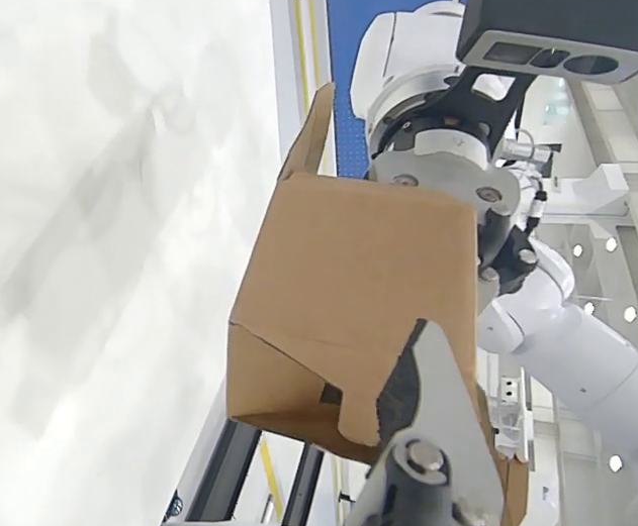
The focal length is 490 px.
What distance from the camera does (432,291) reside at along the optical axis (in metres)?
0.19

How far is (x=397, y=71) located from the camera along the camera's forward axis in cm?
33.5

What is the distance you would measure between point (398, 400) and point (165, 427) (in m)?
0.35

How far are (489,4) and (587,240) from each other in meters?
6.47

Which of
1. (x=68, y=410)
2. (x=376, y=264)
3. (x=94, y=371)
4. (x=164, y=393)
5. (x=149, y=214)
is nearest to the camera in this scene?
(x=376, y=264)

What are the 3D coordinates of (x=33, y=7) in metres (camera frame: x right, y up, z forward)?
(-0.136, 0.129, 0.216)

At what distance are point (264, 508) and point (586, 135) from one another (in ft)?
17.87

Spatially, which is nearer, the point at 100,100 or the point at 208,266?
the point at 100,100

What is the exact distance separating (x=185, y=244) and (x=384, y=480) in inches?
14.12

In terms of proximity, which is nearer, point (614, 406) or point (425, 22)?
point (425, 22)

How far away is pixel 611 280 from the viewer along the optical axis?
5827mm

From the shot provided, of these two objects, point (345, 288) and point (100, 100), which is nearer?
point (345, 288)

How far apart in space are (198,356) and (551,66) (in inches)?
14.30

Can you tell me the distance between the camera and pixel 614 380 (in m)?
0.60

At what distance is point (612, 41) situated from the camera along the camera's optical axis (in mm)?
205

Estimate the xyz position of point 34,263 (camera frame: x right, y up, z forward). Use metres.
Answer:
(-0.146, 0.002, 0.228)

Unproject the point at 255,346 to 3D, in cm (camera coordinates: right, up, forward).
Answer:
(-2.3, -3.1, 18.3)

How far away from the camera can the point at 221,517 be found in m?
2.03

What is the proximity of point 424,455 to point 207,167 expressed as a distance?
1.315ft

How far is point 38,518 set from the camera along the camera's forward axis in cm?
24.0

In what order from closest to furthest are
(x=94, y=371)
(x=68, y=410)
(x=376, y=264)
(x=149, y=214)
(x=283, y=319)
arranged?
(x=283, y=319) → (x=376, y=264) → (x=68, y=410) → (x=94, y=371) → (x=149, y=214)

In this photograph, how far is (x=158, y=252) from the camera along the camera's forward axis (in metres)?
0.37

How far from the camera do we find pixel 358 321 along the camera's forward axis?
175 mm
